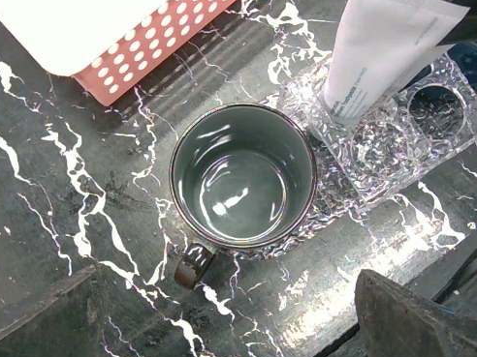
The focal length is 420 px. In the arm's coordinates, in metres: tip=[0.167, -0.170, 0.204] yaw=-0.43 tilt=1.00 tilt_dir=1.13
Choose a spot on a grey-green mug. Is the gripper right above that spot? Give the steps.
Grey-green mug: at (242, 163)
Going straight down, the gripper lands at: (230, 278)
Error right in the image ≈ 0.010 m
Error up in the image ≈ 0.091 m
Image right, in the arm's axes = (cos(yaw), sin(yaw)) = (cos(-0.43), sin(-0.43)) = (0.909, -0.417)
Image up, in the arm's axes = (-sin(yaw), cos(yaw)) = (0.417, 0.909)
Move = error right × image right + error up × image up = 0.010 × (0.909, -0.417) + 0.091 × (0.417, 0.909) = (0.047, 0.079) m
Target = tip + move = (0.167, -0.170) + (0.047, 0.079) = (0.214, -0.091) m
Length of the move = √(0.047² + 0.079²) = 0.092 m
Lined up (within 0.02 m)? 0.092 ≥ 0.02, so no
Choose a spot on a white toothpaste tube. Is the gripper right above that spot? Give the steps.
White toothpaste tube: at (397, 22)
Going straight down, the gripper lands at: (230, 278)
Error right in the image ≈ 0.076 m
Error up in the image ≈ 0.116 m
Image right, in the arm's axes = (cos(yaw), sin(yaw)) = (cos(-0.43), sin(-0.43)) = (0.909, -0.417)
Image up, in the arm's axes = (-sin(yaw), cos(yaw)) = (0.417, 0.909)
Move = error right × image right + error up × image up = 0.076 × (0.909, -0.417) + 0.116 × (0.417, 0.909) = (0.117, 0.074) m
Target = tip + move = (0.167, -0.170) + (0.117, 0.074) = (0.284, -0.096) m
Length of the move = √(0.117² + 0.074²) = 0.138 m
Lined up (within 0.02 m)? 0.138 ≥ 0.02, so no
